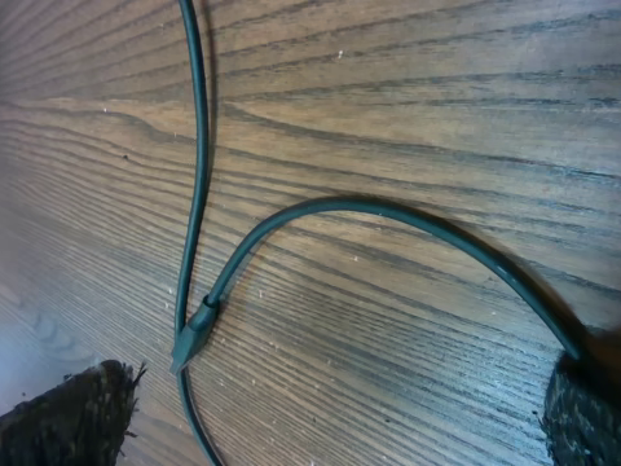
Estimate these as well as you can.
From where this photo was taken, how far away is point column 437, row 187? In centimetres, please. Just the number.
10.1
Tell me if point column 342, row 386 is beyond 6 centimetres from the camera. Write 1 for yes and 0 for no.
1
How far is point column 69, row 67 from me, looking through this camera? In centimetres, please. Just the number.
21.4
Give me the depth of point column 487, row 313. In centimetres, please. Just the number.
10.0
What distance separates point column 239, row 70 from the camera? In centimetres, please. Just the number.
13.6
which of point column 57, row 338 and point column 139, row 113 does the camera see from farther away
point column 57, row 338
